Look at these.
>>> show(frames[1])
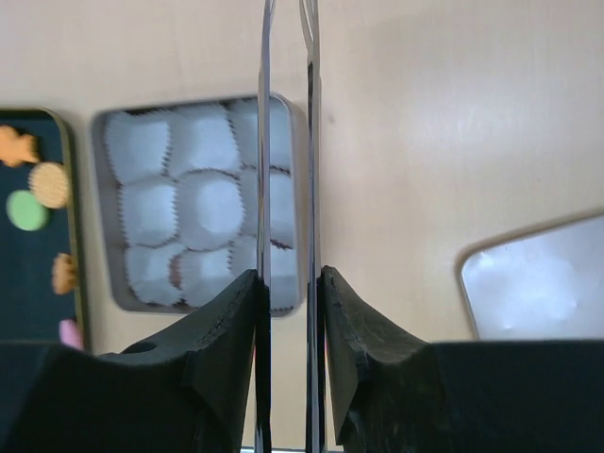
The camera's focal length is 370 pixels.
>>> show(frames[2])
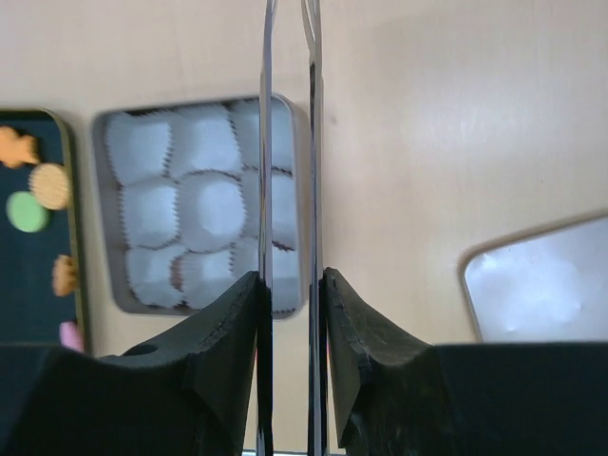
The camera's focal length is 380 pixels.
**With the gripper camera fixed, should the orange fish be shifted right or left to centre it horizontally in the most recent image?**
Right

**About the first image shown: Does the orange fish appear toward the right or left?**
Left

